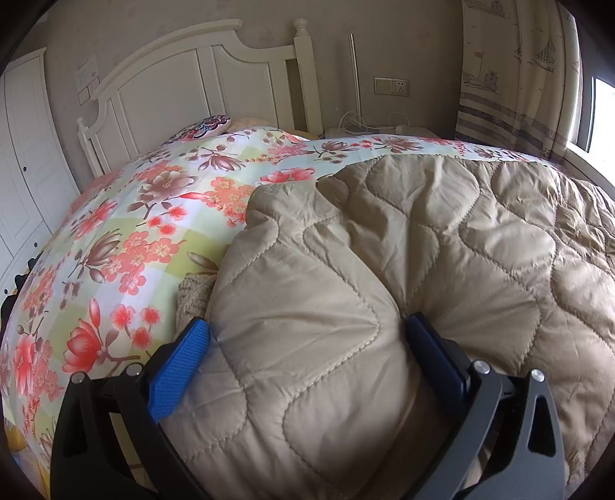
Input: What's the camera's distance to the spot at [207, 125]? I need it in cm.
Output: ~73.9cm
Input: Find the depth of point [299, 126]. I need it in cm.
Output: ~97.4cm
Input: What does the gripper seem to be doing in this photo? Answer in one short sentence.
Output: It seems to be handling a piece of quilted beige fabric.
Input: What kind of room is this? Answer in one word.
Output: Bedroom
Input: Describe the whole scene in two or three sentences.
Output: A gripper with black fingers and blue pads is at a puffy, quilted beige item in the foreground. Behind it is a bed with a colorful floral cover and a white headboard. A white wardrobe stands on the left, and a curtain hangs by a window on the right.
